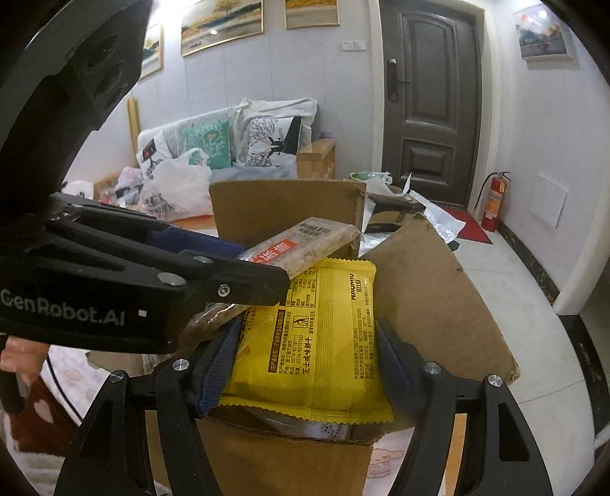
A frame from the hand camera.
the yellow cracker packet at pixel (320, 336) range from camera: 11 centimetres
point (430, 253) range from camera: 14 centimetres
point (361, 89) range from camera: 134 centimetres
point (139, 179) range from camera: 161 centimetres
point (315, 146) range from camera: 119 centimetres
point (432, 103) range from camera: 141 centimetres
